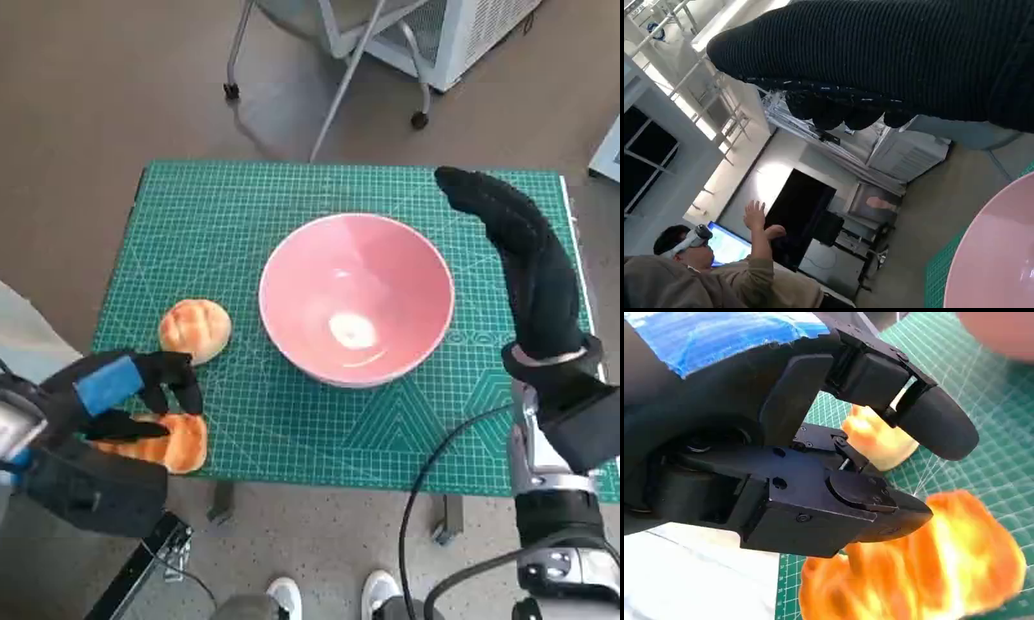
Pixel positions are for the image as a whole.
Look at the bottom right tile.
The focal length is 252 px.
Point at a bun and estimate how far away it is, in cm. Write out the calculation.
Pixel: (880, 440)
Opposite edges: (847, 415), (904, 460)
Size in the image = √((904 - 847)² + (460 - 415)²) = 73 px
Actual size ≈ 6.4 cm
Distance from the camera = focal length × actual size / size in the image = 252 × 6.4 / 73 = 22.1 cm
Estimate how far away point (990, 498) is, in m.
0.160
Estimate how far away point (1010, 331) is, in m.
0.165
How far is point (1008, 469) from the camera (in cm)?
16.6
